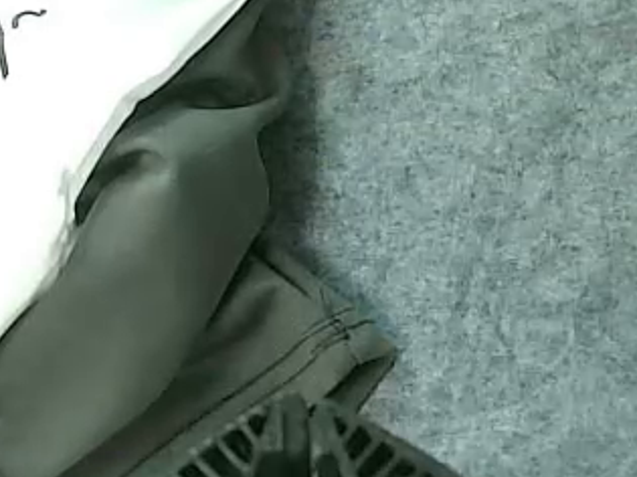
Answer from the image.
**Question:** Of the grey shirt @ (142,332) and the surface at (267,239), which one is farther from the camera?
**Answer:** The surface at (267,239) is further away.

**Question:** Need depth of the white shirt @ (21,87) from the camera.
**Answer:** 26.3cm.

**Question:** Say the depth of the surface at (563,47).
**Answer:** 29.9cm.

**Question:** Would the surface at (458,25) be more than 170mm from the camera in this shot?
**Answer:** Yes.

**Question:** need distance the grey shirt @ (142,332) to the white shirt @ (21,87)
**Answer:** About 7.7cm, straight-line.

